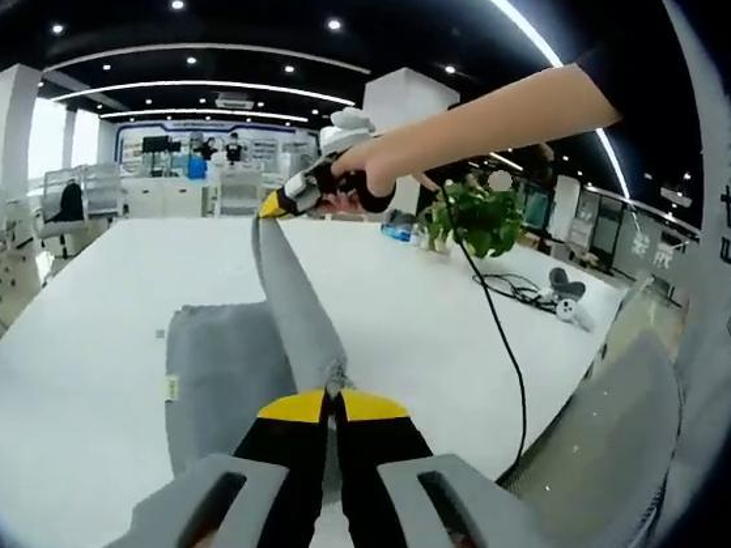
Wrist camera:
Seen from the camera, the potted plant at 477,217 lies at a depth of 33 inches.
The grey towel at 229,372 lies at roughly 12 inches from the camera.
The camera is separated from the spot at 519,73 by 99 inches.
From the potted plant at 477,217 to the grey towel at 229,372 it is 32 inches.
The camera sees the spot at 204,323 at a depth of 15 inches.
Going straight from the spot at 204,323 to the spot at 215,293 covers 4 inches.
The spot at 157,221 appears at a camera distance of 33 inches.
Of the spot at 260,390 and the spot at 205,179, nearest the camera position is the spot at 260,390.
